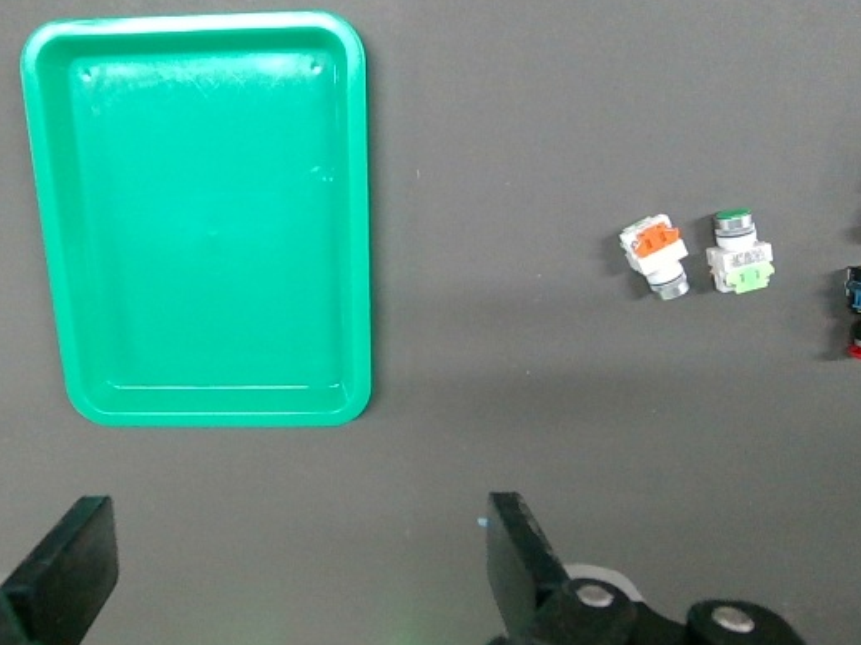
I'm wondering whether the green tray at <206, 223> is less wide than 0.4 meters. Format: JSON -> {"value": true}
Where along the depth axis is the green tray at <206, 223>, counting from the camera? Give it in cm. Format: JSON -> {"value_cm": 54.1}
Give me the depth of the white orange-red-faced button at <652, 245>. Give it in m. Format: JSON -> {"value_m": 0.499}
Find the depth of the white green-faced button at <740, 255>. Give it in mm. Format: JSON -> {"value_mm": 498}
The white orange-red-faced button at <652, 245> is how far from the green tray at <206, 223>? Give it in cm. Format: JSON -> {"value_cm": 35.8}
